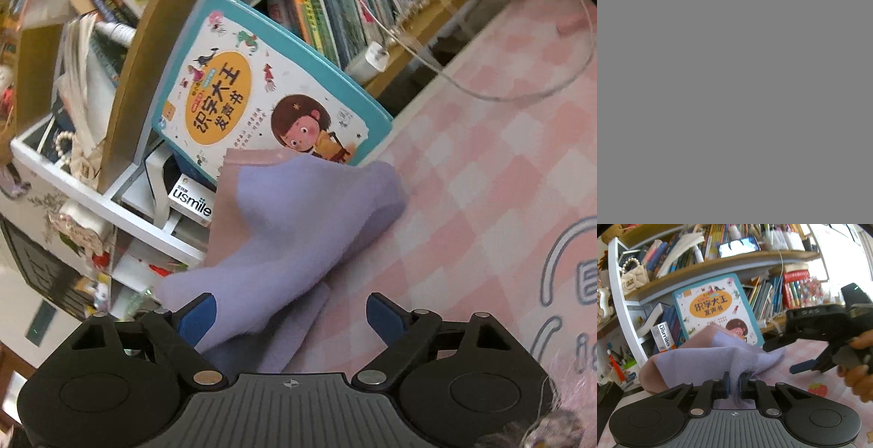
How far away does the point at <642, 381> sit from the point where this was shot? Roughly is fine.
About 26 centimeters
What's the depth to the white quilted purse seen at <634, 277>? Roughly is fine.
About 29 centimeters
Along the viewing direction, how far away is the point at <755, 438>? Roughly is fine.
About 4 centimeters
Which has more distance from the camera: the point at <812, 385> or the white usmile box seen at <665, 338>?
The white usmile box seen at <665, 338>
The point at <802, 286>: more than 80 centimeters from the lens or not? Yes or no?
No
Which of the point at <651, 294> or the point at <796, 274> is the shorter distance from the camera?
The point at <651, 294>
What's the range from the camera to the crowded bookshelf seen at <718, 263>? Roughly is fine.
About 38 centimeters
